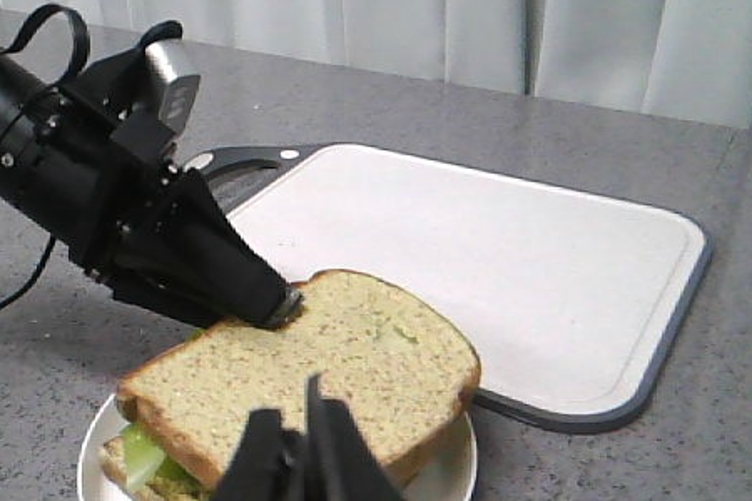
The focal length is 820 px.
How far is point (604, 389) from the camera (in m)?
0.423
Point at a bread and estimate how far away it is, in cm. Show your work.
Location: (388, 354)
Edges: (119, 383), (478, 374)
Size in pixels = sqrt((478 - 119)^2 + (383 - 374)^2) = 359 px
True size: about 15.7 cm
Distance from the camera = focal length * true size / size in pixels = 820 * 15.7 / 359 = 35.9 cm
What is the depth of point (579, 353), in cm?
45.0
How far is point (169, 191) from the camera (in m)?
0.369
